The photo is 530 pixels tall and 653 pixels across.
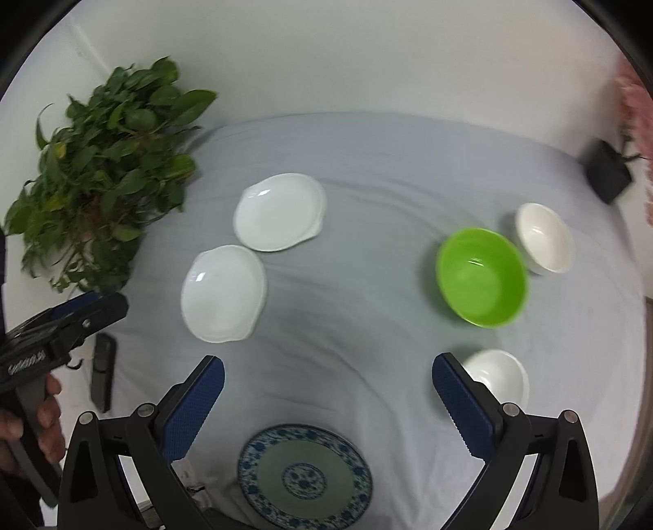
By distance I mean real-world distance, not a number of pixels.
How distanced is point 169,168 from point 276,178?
29.4 centimetres

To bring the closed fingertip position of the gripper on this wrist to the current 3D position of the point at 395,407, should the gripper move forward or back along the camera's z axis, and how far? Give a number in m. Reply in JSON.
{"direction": "forward", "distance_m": 0.162}

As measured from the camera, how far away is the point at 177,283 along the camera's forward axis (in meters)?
0.432

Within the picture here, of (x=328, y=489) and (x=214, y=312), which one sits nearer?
(x=328, y=489)

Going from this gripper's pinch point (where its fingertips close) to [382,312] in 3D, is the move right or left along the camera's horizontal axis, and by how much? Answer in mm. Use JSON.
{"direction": "right", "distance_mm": 71}

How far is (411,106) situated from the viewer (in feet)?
1.332

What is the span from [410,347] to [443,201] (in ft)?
0.751

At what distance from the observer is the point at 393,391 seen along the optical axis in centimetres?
29.9

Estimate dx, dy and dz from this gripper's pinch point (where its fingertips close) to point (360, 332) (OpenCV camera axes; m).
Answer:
(0.040, 0.032, 0.205)

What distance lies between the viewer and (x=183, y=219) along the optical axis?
48.7 cm

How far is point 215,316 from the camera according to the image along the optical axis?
1.262 ft

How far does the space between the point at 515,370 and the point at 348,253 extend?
28.8 cm

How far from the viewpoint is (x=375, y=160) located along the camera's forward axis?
403 mm

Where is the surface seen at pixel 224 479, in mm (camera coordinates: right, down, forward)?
(-167, 315, 283)

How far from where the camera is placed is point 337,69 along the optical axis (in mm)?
359

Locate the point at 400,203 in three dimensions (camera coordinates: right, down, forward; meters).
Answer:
(0.112, -0.126, 0.378)

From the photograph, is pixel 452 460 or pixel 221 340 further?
pixel 221 340

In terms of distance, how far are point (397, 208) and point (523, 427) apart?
370 mm

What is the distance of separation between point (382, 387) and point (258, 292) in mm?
229

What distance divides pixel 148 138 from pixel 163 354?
0.486m

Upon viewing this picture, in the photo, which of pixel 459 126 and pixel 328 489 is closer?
pixel 328 489

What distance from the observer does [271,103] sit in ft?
1.501

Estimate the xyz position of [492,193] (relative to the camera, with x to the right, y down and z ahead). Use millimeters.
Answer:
(271, -148, 337)

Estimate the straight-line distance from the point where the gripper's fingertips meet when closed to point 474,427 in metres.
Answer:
0.082

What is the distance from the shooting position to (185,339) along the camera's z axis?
1.275ft
